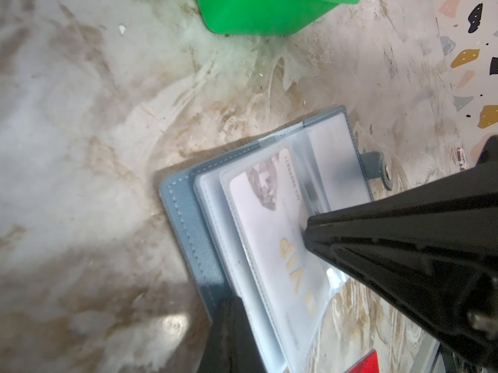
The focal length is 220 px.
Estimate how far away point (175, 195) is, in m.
0.085
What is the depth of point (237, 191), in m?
0.091
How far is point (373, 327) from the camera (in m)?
0.168
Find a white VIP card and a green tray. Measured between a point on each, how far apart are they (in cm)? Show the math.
White VIP card: pixel (267, 207), depth: about 10.0 cm
Green tray: pixel (243, 6), depth: about 9.8 cm
Gap in the image plane: about 8.5 cm
Depth gap = 10.0 - 9.8 = 0.2 cm
Total distance = sqrt(gap in the image plane^2 + depth gap^2) = sqrt(8.5^2 + 0.2^2) = 8.5 cm
